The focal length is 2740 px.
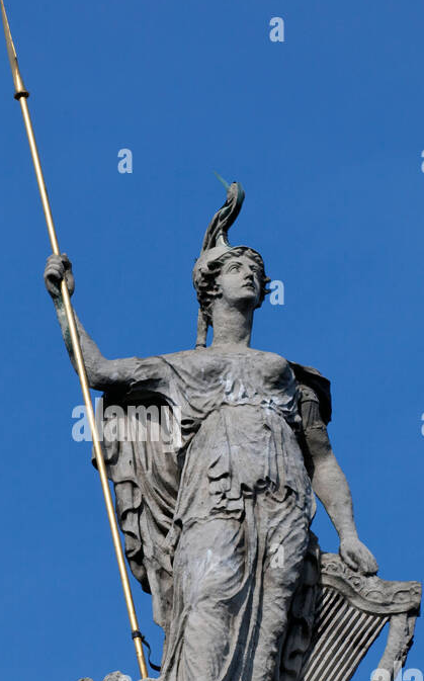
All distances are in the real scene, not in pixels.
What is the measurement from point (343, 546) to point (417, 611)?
65cm

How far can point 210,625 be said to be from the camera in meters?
16.8

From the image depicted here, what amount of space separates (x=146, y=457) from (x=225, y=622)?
5.26ft

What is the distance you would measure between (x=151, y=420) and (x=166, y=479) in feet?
1.43

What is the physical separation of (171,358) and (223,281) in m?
0.72

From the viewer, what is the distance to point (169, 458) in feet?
58.8

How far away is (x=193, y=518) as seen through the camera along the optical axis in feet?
57.0

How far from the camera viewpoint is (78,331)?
18.2m

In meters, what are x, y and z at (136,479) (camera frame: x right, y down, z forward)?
(-0.50, 0.91, 17.97)

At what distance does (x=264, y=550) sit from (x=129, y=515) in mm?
1136

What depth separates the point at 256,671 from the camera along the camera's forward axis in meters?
16.8

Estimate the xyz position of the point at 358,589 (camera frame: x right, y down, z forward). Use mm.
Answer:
(949, 1608, 17684)

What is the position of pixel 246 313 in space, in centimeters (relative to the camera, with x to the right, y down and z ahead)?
(23, -18, 1844)

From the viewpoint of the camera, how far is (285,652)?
676 inches

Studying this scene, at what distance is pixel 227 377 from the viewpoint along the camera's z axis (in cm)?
1797

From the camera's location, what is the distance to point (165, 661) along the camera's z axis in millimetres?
16954

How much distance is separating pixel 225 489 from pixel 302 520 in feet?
1.80

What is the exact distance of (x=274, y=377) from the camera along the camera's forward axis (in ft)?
59.2
